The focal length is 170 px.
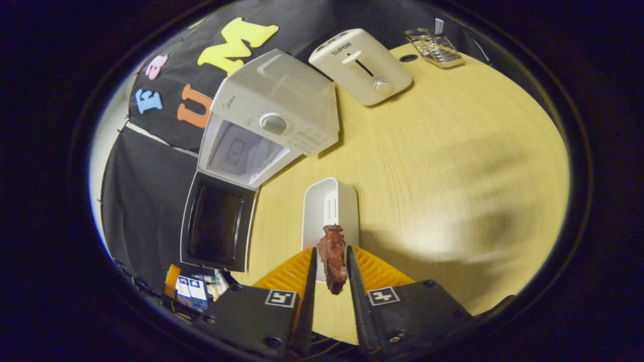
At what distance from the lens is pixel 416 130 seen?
0.194 metres

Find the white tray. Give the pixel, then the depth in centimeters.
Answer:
(329, 206), 24.0 centimeters

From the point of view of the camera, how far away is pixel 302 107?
229 mm

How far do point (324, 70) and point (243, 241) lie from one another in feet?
1.872

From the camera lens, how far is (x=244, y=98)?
181 mm

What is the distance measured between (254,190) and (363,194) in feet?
1.425

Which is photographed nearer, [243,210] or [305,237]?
[305,237]

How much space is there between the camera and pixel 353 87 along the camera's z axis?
235mm

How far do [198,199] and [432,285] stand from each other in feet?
1.847

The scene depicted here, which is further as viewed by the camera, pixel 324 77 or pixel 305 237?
pixel 324 77

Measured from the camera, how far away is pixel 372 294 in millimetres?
62

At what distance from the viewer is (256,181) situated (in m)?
0.509

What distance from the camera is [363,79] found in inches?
8.14

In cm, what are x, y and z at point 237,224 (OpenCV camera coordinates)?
(-29.3, 14.8, 46.5)

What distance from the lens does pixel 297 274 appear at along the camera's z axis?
0.094 meters

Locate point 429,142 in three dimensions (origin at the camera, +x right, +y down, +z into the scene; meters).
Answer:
(0.142, -0.067, 0.174)

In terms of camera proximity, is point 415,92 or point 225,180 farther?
point 225,180

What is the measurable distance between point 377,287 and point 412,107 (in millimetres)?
282

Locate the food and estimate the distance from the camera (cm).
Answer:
[332,257], 11.2 cm
